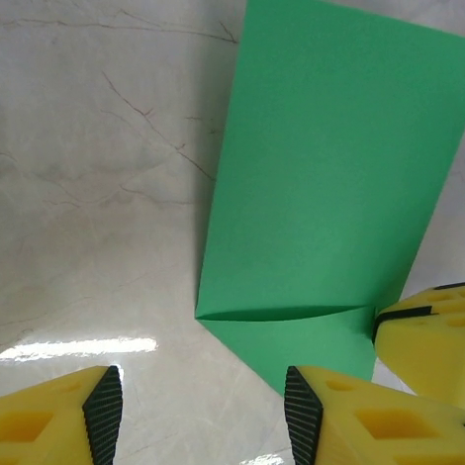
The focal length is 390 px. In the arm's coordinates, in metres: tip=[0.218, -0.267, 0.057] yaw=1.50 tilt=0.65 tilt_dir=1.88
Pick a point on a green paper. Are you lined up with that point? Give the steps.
Green paper: pixel (353, 101)
Where the gripper would land if lowered vertically: (129, 325)
Gap right in the picture ≈ 0.072 m
Gap up in the picture ≈ 0.070 m
Picture right, in the arm's axes = (cos(yaw), sin(yaw)) = (cos(1.50), sin(1.50)) = (0.071, 0.997)
Picture up, in the arm's axes = (-sin(yaw), cos(yaw)) = (-0.997, 0.071)
Move = gap right × picture right + gap up × picture up = 0.072 × (0.071, 0.997) + 0.070 × (-0.997, 0.071) = (-0.065, 0.077) m
Target = tip + move = (0.218, -0.267) + (-0.065, 0.077) = (0.153, -0.190) m
Distance to move = √((-0.065)² + 0.077²) = 0.101 m
Lined up (within 0.02 m)? 0.101 ≥ 0.02, so no
